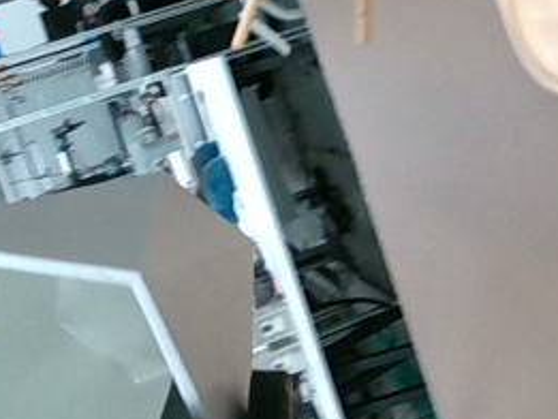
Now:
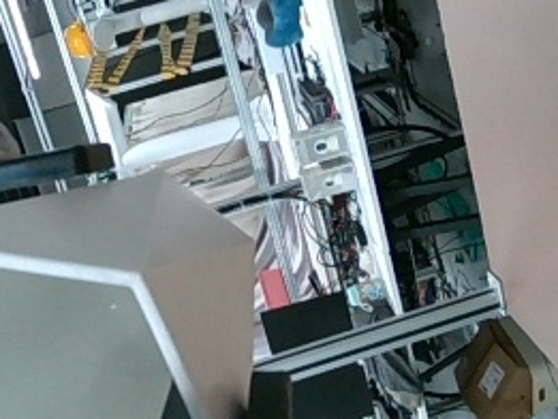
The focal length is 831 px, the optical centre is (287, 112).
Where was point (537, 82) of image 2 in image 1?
[457, 245]
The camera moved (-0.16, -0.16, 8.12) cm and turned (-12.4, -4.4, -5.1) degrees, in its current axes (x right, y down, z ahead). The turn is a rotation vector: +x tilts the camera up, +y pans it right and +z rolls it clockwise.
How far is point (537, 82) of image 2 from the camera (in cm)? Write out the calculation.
Match in image 1: (457, 245)
Lens distortion: small
Without the rotation = (457, 245) rotated by (12.4, 4.4, 5.1) degrees = (517, 82)
Shift in x = 517 - 537 = -20 px
Pixels from centre = 517 - 287 = 230 px
Depth = (focal length * move right - pixels from centre * move ahead) / shift = (831 * (-0.16) - 230 * 8.12) / (-20) = (-132.96 - 1867.6) / (-20) = -2000.56 / (-20) = 100.0 cm
